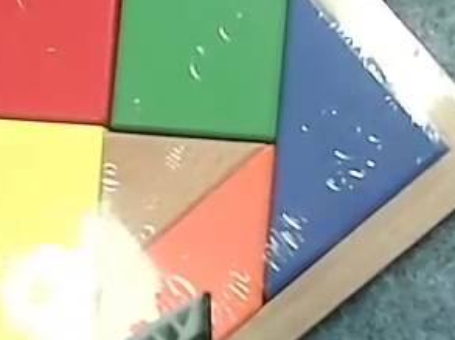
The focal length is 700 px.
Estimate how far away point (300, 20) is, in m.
0.184
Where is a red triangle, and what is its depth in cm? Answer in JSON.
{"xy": [11, 39], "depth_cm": 19.5}
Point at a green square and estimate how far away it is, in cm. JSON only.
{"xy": [201, 28], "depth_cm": 18.9}
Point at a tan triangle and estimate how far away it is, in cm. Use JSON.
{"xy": [156, 176], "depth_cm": 18.9}
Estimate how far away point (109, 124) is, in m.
0.193
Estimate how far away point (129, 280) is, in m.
0.192
